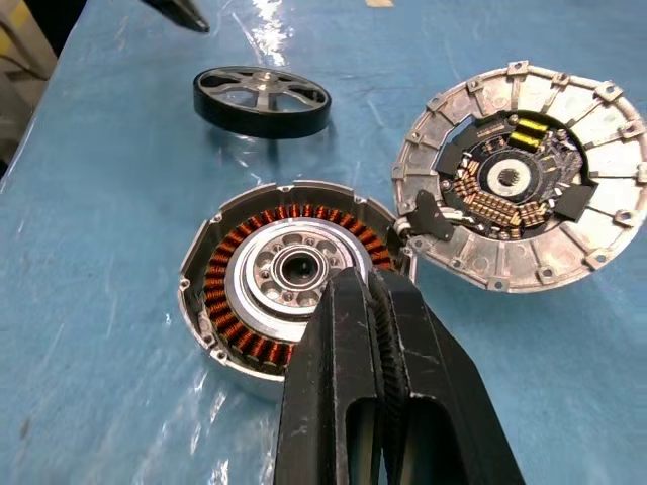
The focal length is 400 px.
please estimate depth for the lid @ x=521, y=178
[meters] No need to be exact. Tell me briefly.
From the lens, the lid @ x=521, y=178 is about 0.16 m away.
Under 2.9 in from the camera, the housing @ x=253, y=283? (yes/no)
no
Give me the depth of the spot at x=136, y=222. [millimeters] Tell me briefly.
In this image, the depth of the spot at x=136, y=222 is roughly 215 mm.
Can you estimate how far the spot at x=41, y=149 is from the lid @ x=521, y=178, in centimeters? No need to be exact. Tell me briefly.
The actual distance between the lid @ x=521, y=178 and the spot at x=41, y=149 is close to 28 cm.
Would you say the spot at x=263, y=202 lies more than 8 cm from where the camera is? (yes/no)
yes
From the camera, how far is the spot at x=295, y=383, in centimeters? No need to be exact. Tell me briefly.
The distance from the camera to the spot at x=295, y=383 is 6 cm.
